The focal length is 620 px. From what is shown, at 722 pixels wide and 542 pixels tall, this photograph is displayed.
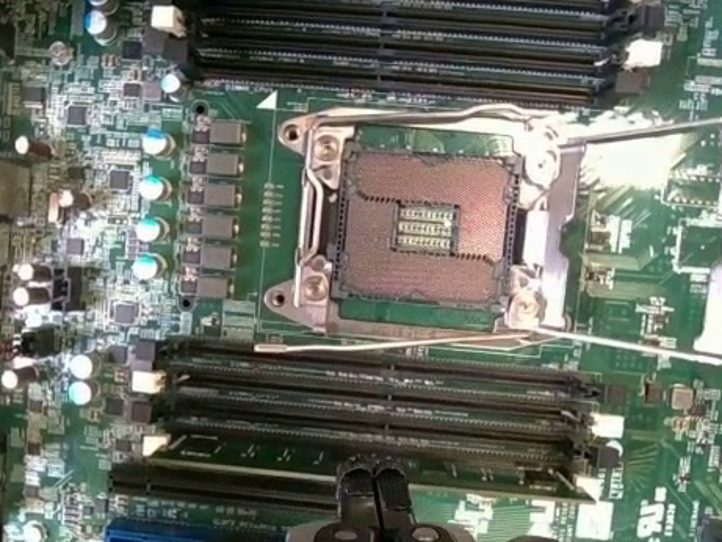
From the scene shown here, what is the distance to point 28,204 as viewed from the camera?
209 mm

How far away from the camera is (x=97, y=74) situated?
21.0 centimetres

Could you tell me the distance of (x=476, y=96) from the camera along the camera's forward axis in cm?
20.7

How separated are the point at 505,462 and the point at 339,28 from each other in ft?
0.508

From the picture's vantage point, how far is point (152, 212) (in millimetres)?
209

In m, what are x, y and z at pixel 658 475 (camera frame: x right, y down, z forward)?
(0.101, 0.070, 0.211)

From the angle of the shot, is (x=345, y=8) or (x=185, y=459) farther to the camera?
(x=345, y=8)

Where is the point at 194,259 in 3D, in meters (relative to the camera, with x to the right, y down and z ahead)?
(-0.057, -0.004, 0.209)

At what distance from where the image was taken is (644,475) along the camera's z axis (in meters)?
0.211

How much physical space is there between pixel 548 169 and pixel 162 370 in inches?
5.62

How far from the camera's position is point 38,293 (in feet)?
0.664

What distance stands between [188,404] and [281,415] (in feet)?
0.104

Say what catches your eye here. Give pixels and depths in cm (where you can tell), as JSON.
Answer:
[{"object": "motherboard", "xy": [705, 444], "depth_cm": 21.0}, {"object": "ram", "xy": [362, 453]}]

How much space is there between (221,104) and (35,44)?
6.9 cm

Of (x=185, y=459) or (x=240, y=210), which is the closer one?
(x=185, y=459)

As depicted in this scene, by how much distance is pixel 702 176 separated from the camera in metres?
0.209

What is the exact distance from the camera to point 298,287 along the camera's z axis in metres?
0.205
